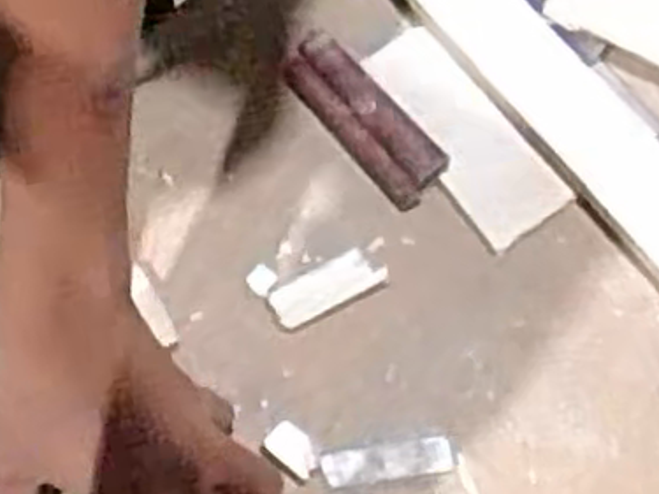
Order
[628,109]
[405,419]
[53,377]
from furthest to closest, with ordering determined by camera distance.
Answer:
[628,109] → [405,419] → [53,377]

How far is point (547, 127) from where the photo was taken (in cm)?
63.7

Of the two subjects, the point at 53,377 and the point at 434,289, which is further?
the point at 434,289

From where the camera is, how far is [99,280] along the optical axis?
468 mm

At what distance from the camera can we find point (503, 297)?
1.996 ft

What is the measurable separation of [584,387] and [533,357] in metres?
0.029

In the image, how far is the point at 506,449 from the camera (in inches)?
22.81

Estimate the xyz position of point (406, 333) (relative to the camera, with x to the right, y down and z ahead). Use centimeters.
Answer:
(3.8, 4.3, 59.6)

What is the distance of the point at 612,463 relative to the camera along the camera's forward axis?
1.909ft

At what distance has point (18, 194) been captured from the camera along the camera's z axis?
17.42 inches

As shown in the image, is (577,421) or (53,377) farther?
(577,421)

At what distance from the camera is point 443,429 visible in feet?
1.896

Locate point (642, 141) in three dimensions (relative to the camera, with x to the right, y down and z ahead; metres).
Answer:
(0.164, -0.055, 0.633)

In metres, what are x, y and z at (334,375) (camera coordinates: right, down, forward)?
(0.003, 0.063, 0.581)

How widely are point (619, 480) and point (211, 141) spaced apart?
26.5 cm

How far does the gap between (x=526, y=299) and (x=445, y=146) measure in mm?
89

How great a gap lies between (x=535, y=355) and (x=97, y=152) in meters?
0.259

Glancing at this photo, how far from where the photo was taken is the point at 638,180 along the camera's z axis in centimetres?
62.5

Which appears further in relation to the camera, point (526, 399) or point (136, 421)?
point (526, 399)

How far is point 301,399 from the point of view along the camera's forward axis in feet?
1.890

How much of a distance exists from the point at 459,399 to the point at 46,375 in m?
0.218

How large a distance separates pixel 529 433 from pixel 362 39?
0.736ft

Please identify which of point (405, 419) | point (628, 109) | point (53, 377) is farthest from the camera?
point (628, 109)
